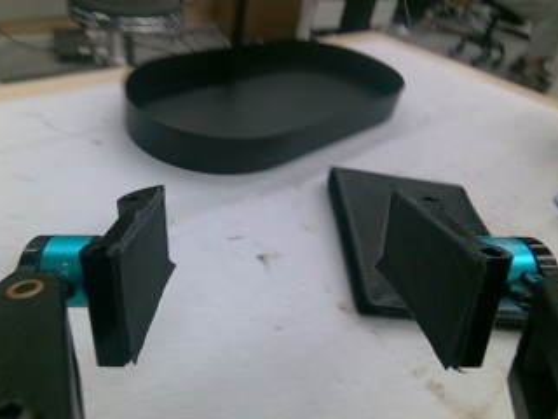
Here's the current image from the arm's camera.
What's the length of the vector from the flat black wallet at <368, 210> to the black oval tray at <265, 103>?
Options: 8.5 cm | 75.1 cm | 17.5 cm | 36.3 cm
17.5 cm
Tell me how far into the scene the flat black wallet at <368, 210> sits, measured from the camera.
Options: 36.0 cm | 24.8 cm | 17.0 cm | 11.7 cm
24.8 cm
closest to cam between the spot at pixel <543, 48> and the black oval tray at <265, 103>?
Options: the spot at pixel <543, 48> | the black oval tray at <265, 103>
the black oval tray at <265, 103>
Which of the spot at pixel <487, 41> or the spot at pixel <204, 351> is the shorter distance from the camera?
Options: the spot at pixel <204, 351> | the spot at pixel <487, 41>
the spot at pixel <204, 351>
